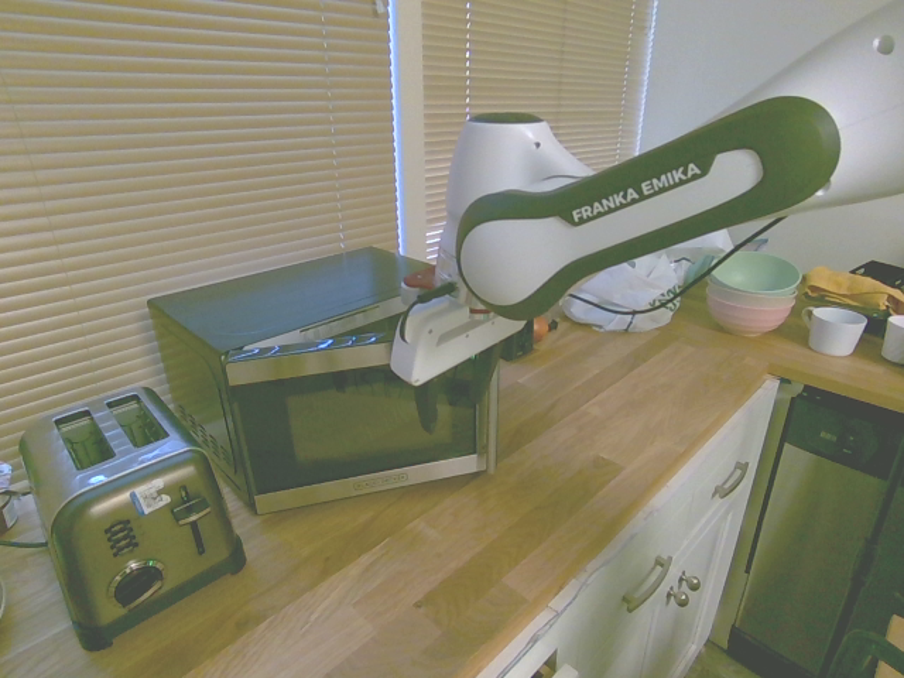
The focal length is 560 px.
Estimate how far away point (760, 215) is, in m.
0.336
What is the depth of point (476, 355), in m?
0.687
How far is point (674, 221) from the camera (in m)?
0.349
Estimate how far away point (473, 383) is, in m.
0.707
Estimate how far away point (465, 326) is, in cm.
59.1
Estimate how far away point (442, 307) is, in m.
0.557
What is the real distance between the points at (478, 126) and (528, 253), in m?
0.156
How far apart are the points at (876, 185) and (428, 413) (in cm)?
44.8
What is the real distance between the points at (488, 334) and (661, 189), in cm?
30.9
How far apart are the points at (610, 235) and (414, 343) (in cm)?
23.5
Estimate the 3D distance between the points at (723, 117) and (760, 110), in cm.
2.2
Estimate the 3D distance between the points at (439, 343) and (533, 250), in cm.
19.6
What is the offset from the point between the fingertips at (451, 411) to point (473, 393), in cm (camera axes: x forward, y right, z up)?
2.2, 2.9, 2.1
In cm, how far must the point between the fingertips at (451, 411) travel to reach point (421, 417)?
5.2
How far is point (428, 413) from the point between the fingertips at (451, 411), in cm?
6.1
